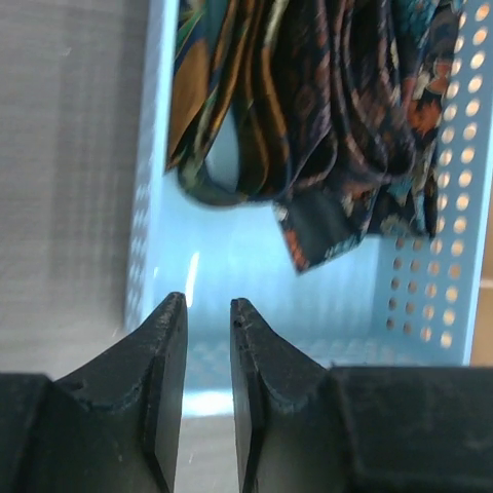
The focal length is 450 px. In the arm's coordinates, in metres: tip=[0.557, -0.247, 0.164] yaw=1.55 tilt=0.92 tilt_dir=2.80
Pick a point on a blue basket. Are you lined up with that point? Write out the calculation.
Blue basket: pixel (378, 308)
Where the gripper would land, going straight down: (134, 278)
Offset right in the picture ≈ 0.185 m
Offset up in the picture ≈ -0.028 m
Picture right, in the arm's axes = (cos(yaw), sin(yaw)) = (cos(1.55), sin(1.55)) = (0.021, 1.000)
Picture up, in the arm's axes = (-sin(yaw), cos(yaw)) = (-1.000, 0.021)
Move = offset right × picture right + offset up × picture up = 0.185 × (0.021, 1.000) + (-0.028) × (-1.000, 0.021) = (0.032, 0.184) m
Target = tip + move = (0.557, -0.247) + (0.032, 0.184) = (0.589, -0.063) m
Distance to move = √(0.032² + 0.184²) = 0.187 m
Lined up (within 0.02 m)? 0.187 ≥ 0.02, so no
